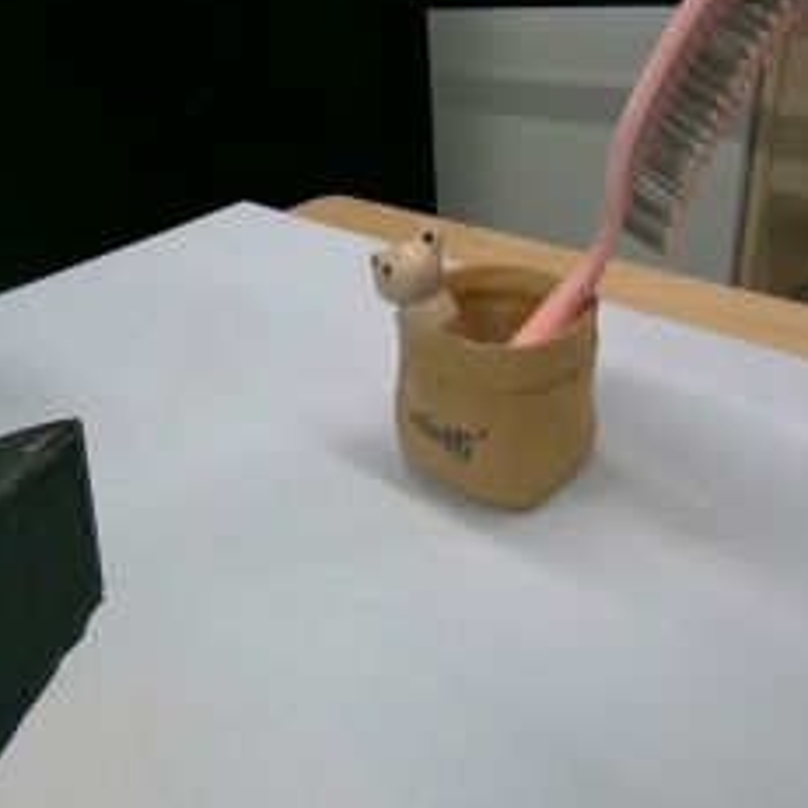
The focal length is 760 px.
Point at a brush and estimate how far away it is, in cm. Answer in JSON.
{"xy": [736, 15], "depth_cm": 22.7}
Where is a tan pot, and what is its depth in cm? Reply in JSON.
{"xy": [494, 407], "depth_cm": 27.9}
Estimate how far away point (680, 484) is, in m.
0.310
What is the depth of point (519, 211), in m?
1.750
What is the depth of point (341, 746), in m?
0.228
